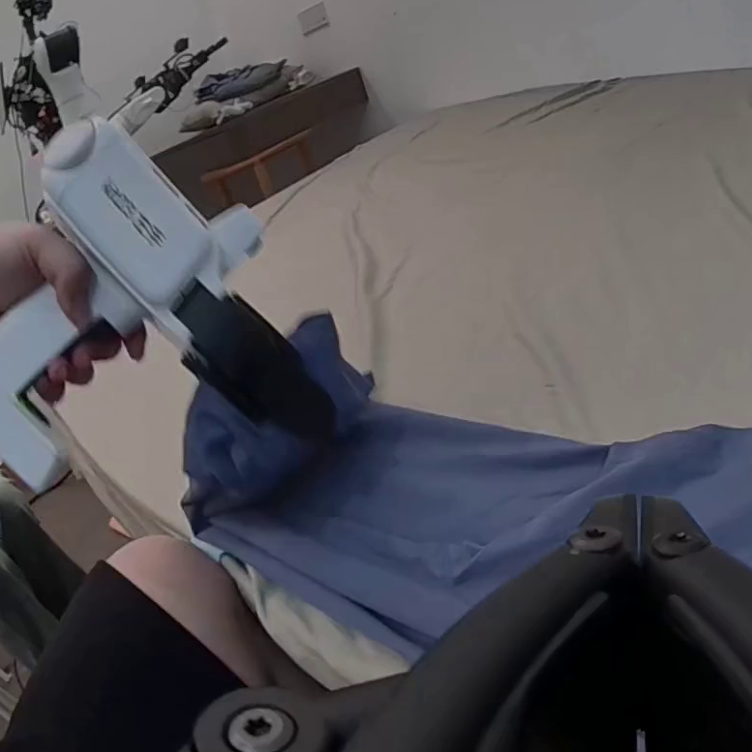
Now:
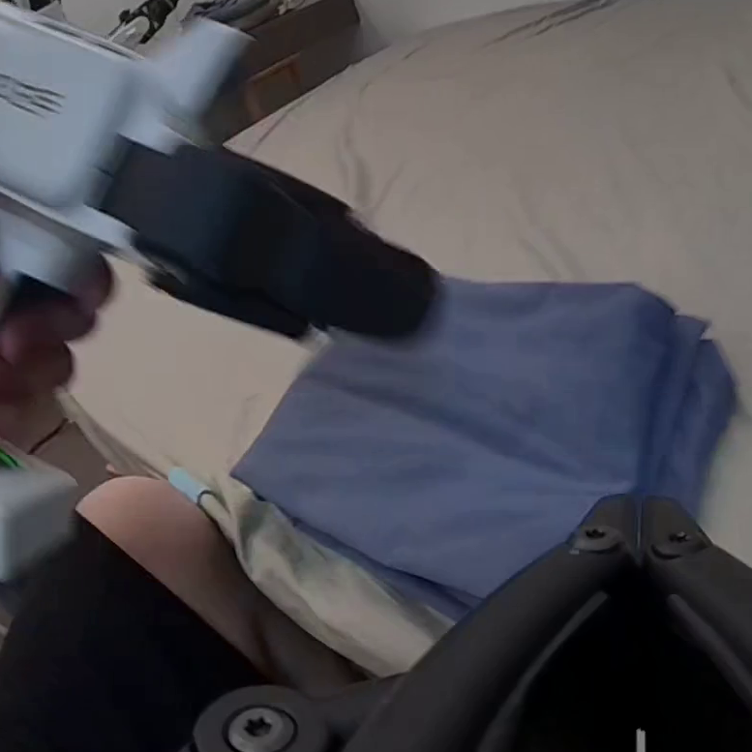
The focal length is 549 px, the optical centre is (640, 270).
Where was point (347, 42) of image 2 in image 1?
[356, 120]
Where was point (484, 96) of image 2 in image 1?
[486, 185]
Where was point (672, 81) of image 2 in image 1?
[661, 173]
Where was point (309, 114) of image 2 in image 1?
[318, 195]
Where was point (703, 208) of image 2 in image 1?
[682, 304]
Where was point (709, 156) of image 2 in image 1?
[691, 251]
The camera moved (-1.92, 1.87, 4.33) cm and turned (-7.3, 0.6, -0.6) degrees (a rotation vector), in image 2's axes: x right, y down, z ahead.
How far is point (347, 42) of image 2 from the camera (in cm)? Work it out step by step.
In image 1: (356, 120)
Lens distortion: too large to triangulate
Depth by eye ≈ 178.0 cm
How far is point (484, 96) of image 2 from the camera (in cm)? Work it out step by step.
In image 1: (486, 185)
Lens distortion: too large to triangulate
Depth by eye ≈ 82.7 cm
